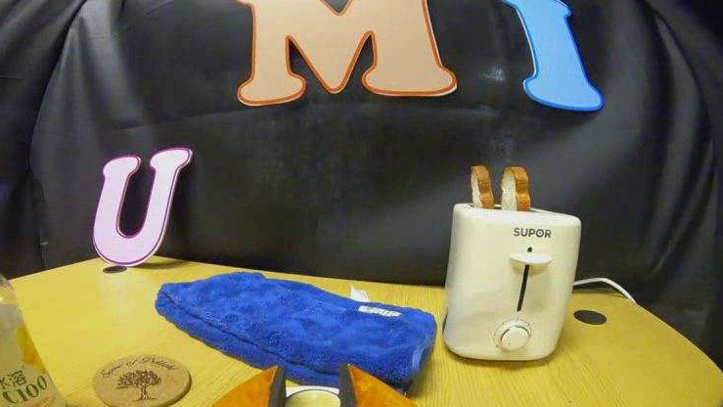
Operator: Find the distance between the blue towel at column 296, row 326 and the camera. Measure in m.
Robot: ~0.308 m
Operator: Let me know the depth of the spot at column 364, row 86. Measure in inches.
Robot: ~20.7 in
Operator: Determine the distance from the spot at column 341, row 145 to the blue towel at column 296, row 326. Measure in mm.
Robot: ~363 mm
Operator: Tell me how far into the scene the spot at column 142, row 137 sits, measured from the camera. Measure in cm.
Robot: ~59.9 cm
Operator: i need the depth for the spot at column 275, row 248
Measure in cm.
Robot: ~61.4 cm
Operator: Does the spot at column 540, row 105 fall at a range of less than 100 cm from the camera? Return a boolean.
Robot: true
